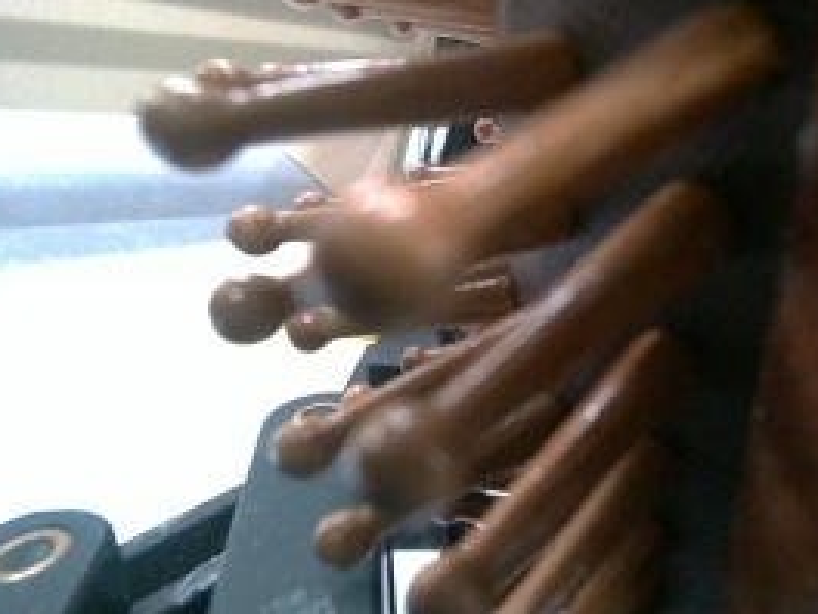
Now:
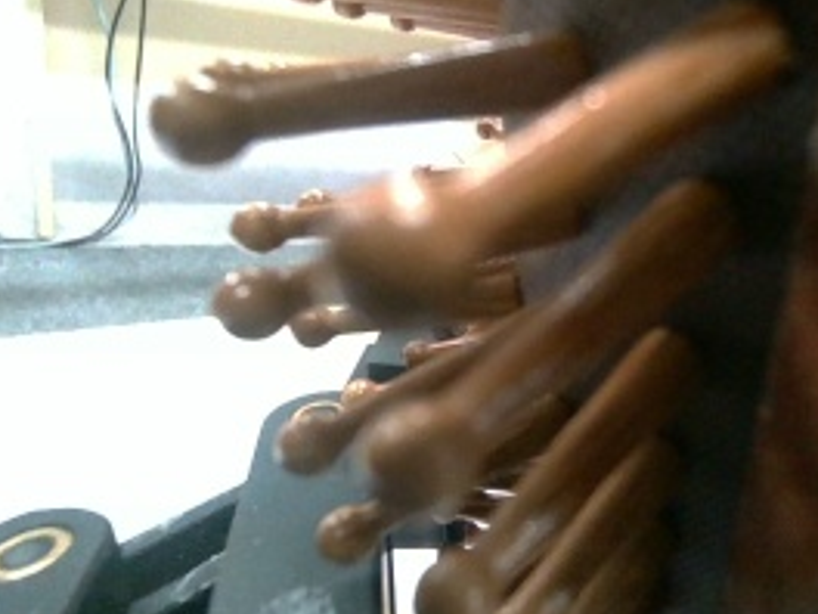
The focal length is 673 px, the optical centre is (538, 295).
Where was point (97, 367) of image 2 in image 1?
out of view
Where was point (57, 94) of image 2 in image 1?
out of view
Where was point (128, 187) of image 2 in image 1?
out of view
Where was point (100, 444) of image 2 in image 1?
out of view
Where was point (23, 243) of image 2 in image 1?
out of view
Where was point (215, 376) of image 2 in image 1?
[37, 301]
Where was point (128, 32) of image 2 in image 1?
out of view
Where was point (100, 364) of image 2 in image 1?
out of view
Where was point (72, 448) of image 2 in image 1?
out of view
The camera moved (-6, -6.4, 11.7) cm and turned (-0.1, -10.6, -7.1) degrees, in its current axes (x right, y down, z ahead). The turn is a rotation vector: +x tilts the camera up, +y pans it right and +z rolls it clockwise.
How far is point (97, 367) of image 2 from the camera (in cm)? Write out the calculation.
Same point in image 1: out of view, so can't triangulate
Depth ≈ 28.3 cm
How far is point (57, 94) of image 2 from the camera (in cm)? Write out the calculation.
Same point in image 1: out of view, so can't triangulate
Depth ≈ 115.4 cm
